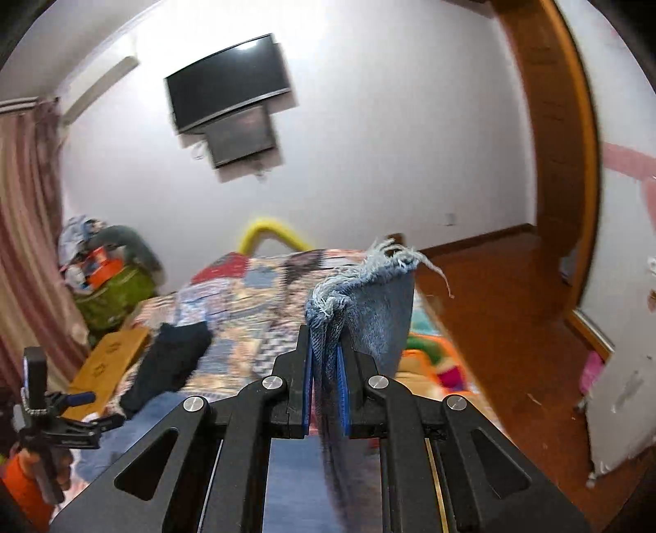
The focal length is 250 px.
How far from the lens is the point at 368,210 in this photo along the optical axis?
5.112ft

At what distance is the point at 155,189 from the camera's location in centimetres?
141.9

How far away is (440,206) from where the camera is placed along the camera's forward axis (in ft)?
5.08

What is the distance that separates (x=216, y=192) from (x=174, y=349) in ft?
3.74

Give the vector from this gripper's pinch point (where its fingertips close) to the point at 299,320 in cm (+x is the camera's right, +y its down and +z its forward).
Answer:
(-4.8, 7.2, 45.1)

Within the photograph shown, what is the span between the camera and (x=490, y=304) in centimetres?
106.6

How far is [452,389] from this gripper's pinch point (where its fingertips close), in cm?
33.0

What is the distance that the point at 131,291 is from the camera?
4.497 feet

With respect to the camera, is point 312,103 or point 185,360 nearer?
point 185,360

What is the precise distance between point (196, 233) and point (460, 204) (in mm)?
1843

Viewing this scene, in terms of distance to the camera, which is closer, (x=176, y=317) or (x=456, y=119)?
(x=176, y=317)

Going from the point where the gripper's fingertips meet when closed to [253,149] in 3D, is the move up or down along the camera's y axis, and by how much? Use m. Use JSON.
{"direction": "up", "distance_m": 0.740}

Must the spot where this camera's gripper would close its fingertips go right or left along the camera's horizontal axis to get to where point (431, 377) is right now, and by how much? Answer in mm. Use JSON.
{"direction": "right", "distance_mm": 183}

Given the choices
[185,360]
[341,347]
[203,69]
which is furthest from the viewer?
[203,69]

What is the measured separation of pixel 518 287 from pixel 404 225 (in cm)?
84.4

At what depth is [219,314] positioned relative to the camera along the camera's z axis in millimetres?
756

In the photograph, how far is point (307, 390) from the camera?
3.17 inches

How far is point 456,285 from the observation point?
128.3 centimetres

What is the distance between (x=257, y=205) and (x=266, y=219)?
0.11 meters

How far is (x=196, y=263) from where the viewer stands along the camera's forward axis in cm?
167.3

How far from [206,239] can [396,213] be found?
1.28 meters

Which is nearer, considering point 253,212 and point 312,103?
point 312,103

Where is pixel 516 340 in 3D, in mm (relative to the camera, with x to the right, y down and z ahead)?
(856, 291, 825)

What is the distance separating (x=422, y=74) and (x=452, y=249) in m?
1.24

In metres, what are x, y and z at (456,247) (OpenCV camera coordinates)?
(0.998, -0.188, 1.648)

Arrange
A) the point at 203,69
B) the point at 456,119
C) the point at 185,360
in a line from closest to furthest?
the point at 185,360
the point at 203,69
the point at 456,119

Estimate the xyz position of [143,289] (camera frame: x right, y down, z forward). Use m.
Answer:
(-1.255, 0.120, 1.503)
